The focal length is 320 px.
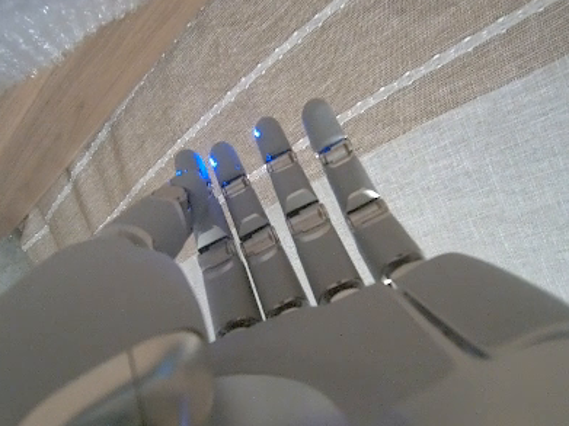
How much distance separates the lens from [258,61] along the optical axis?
1.421ft

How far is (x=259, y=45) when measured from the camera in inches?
16.77

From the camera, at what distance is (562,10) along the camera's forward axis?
0.33 metres

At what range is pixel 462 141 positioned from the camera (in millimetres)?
396

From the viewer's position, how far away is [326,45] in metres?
0.40

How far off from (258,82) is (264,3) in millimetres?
82

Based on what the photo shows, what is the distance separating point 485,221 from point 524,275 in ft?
0.27

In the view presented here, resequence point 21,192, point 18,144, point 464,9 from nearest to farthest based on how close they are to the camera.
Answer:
point 464,9 < point 18,144 < point 21,192

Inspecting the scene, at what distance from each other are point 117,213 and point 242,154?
0.31m

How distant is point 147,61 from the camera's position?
1.480ft

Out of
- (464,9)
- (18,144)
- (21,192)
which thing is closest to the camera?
(464,9)

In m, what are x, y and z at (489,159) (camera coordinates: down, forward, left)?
(-0.055, 0.393, -0.232)

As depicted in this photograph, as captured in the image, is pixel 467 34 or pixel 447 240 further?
pixel 447 240

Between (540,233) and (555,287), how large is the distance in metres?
0.07

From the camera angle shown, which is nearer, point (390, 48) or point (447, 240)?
point (390, 48)

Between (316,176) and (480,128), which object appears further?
(316,176)

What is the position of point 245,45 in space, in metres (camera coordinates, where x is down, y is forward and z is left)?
(-0.200, 0.432, 0.053)

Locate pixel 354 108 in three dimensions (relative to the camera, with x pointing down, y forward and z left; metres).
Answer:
(-0.119, 0.418, -0.085)

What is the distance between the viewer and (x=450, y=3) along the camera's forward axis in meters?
0.35

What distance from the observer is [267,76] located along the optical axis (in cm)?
43.7

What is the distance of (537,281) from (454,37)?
0.29m

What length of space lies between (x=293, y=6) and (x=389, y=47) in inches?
4.75

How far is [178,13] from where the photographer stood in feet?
1.31
